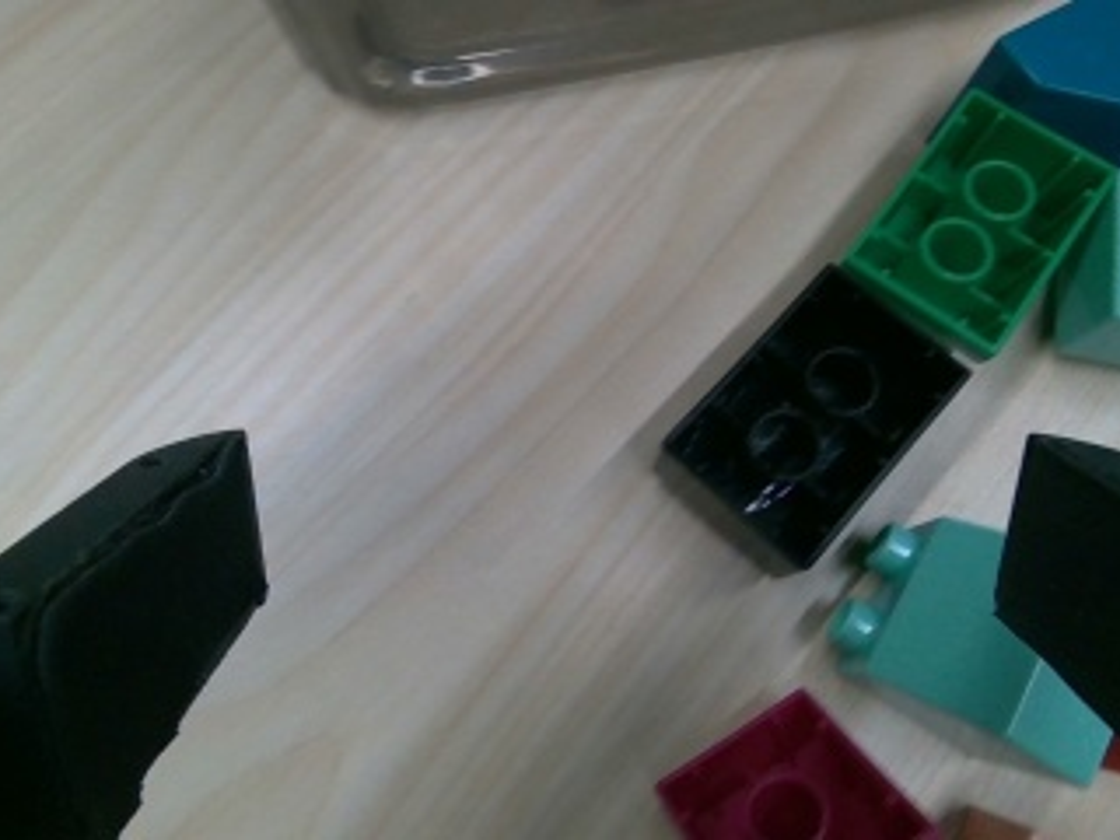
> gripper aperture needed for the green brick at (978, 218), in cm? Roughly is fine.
3 cm.
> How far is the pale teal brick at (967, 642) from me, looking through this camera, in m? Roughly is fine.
0.12 m.
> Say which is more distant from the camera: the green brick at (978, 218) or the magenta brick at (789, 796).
The green brick.
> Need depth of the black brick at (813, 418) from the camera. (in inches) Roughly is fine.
5 in.
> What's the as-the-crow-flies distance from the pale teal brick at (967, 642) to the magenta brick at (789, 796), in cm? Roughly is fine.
4 cm.
